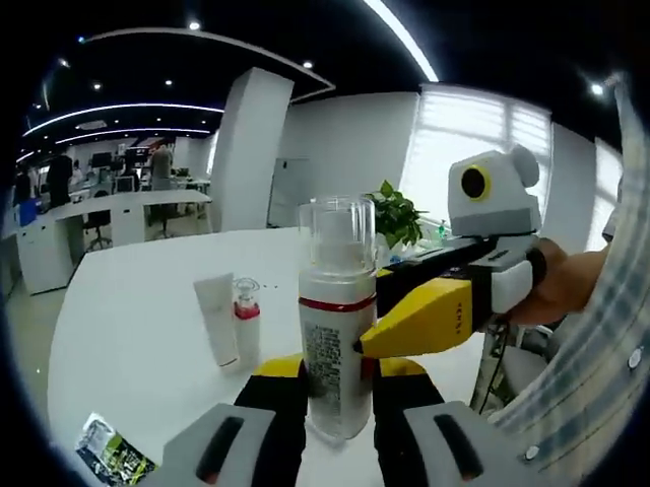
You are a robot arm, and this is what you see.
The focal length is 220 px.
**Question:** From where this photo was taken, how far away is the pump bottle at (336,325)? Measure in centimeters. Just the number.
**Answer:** 7.8

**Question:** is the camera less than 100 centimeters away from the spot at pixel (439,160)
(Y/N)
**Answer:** N

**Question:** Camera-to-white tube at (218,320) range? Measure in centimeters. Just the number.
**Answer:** 25.6

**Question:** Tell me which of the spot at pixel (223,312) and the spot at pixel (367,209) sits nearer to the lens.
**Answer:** spot at pixel (367,209)

